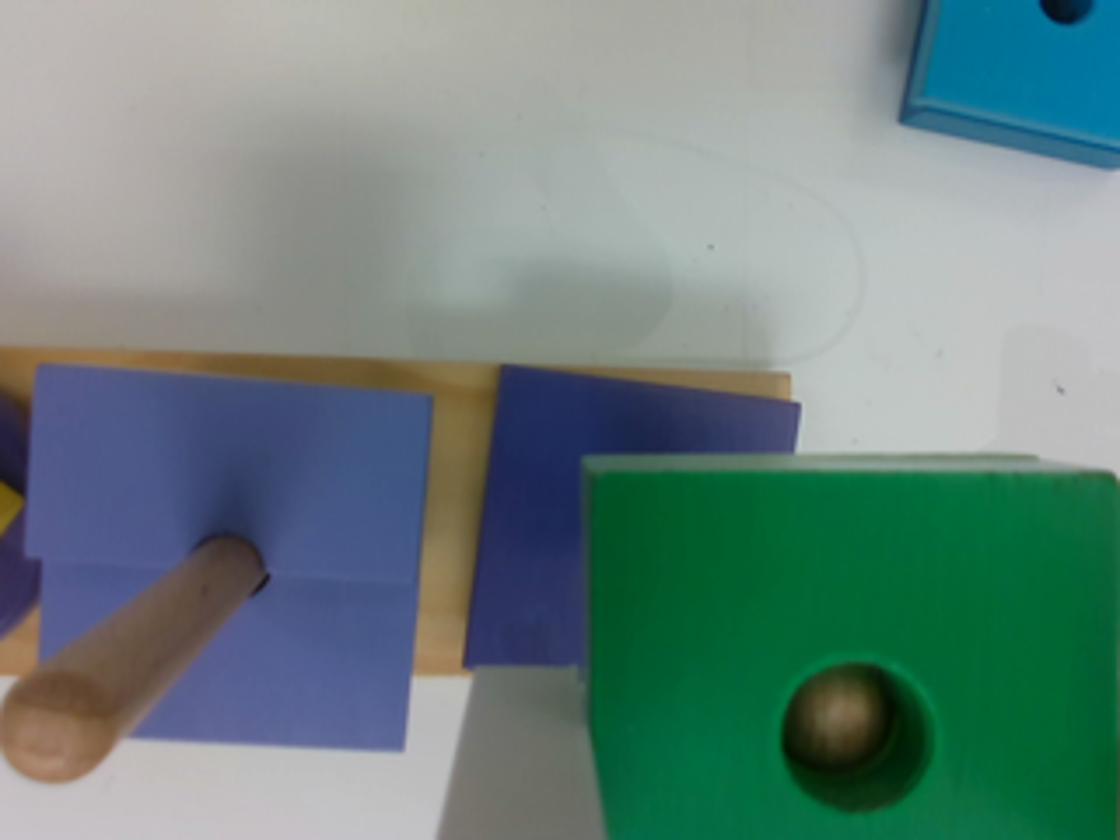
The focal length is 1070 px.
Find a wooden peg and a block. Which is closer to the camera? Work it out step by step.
Wooden peg: at (68, 712), depth ≈ 12.2 cm
Block: at (558, 418), depth ≈ 27.7 cm
Compare the depths: 12.2 < 27.7
Closer: wooden peg
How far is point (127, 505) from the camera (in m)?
0.214
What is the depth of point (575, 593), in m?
0.278
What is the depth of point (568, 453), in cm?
27.7
